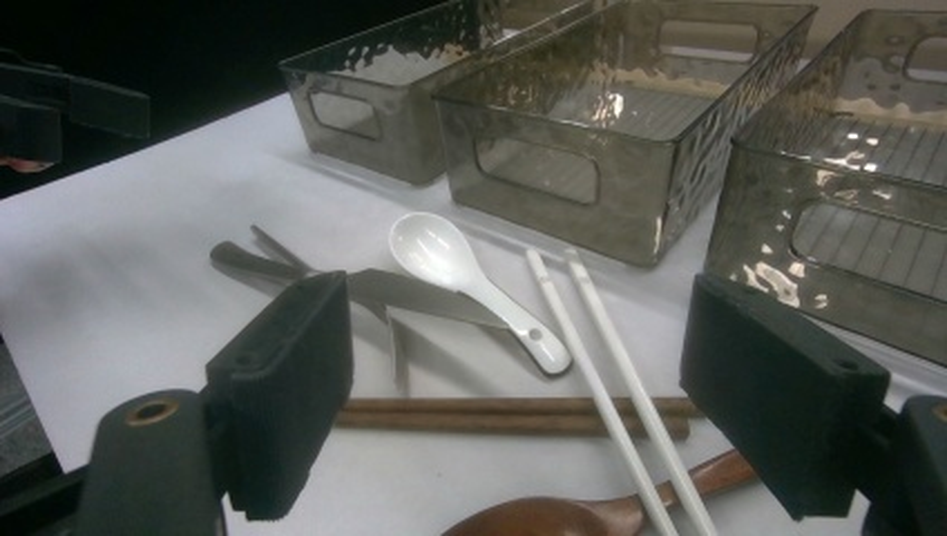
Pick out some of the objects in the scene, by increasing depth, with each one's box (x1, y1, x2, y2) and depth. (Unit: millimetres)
gray transparent plastic bin: [706, 11, 947, 364], 191 mm
brown wooden chopstick: [335, 409, 690, 440], 205 mm
gray transparent plastic bin: [433, 2, 815, 266], 230 mm
metal knife: [210, 228, 509, 331], 240 mm
white spoon: [389, 212, 572, 375], 281 mm
gray transparent plastic bin: [279, 0, 603, 185], 347 mm

